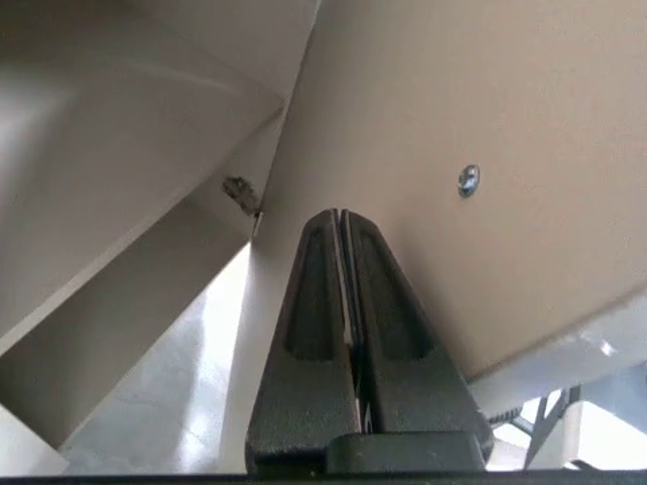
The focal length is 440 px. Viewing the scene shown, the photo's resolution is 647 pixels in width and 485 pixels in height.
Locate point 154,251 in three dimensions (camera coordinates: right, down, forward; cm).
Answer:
(-24.7, 1.3, 63.2)

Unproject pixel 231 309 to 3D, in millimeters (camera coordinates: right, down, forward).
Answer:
(-158, 115, 747)

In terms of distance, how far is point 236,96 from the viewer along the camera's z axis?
0.48 m

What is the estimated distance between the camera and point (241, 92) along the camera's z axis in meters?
0.48

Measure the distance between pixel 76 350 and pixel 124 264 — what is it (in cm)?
13.2

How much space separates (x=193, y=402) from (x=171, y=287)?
7.17 inches

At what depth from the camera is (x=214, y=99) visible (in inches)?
18.52

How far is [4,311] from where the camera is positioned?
0.30 m

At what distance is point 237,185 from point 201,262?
0.15m

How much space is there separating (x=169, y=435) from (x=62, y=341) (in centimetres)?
20.3

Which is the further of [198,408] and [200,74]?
[198,408]

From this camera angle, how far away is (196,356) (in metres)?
0.68

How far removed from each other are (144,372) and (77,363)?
0.14 m

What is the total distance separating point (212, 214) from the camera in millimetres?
687

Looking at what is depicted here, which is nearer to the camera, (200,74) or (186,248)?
(200,74)

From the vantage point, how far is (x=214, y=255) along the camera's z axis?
660mm

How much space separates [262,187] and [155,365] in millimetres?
327

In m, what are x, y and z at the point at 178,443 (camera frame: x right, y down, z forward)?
(-0.206, 0.286, 0.610)

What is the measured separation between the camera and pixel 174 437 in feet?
2.01

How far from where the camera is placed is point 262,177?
55.9cm
